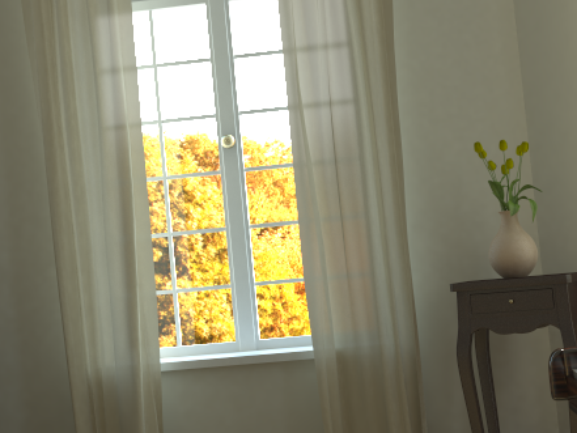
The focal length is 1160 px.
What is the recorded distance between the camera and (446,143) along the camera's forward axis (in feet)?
18.0

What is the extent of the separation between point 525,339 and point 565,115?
41.1 inches

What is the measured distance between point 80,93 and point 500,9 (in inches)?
79.6

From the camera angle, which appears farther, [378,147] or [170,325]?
[170,325]

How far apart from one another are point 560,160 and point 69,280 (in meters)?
2.33

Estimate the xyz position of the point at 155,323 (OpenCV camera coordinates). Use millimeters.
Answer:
(-621, 499, 5382)

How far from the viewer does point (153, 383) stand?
5.39m

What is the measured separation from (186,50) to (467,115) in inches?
58.5

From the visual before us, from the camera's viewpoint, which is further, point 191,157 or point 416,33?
point 191,157

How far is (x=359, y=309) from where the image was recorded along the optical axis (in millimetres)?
5313

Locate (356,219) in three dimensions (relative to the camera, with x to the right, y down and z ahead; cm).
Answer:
(31, 1, 531)

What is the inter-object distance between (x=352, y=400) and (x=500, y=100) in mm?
1562

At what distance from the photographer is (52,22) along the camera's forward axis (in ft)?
18.1

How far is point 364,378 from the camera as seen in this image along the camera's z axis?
5.30 metres

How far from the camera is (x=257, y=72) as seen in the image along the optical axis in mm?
5891

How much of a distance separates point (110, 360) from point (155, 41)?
1670mm

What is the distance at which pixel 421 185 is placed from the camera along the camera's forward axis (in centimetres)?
548

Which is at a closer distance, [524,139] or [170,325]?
[524,139]

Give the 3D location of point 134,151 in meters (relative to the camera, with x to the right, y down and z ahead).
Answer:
(-0.73, -0.31, 5.43)

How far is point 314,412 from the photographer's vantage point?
548 centimetres

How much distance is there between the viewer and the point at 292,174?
19.2ft
